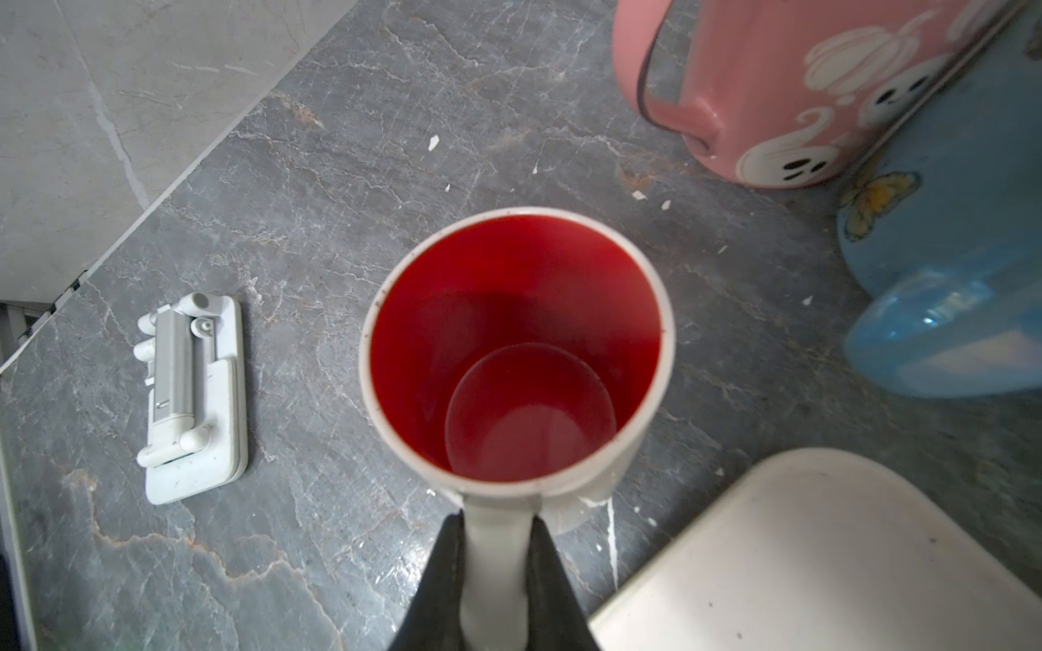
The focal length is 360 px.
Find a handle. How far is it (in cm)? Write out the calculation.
Pixel: (494, 602)
Endpoints: (464, 574), (525, 576)
Span in pixels = sqrt((525 - 464)^2 + (576 - 574)^2) = 61 px
True span: about 1.2 cm
Distance = focal length * true span / span in pixels = 360 * 1.2 / 61 = 7.1 cm
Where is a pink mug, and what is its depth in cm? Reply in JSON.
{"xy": [805, 73], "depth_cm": 11.5}
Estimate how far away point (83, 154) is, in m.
0.305
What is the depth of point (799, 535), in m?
0.139
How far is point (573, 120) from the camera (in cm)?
20.9
